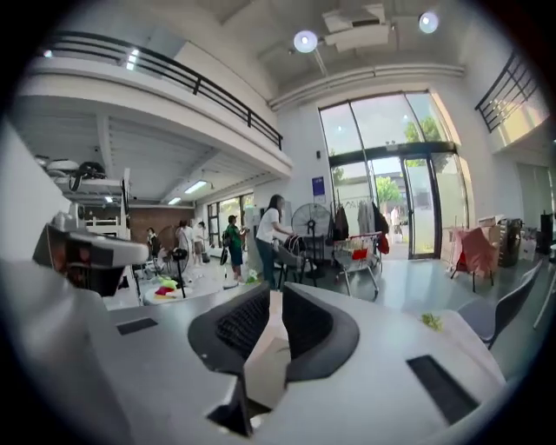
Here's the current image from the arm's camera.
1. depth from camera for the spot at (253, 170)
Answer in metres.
about 3.54 m
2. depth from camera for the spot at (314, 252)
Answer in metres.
about 2.60 m
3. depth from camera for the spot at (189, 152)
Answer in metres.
about 2.21 m
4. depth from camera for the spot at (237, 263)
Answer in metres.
about 2.93 m
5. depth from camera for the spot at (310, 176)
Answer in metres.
about 3.22 m
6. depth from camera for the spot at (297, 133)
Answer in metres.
about 3.35 m
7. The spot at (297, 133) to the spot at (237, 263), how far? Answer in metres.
about 3.83 m
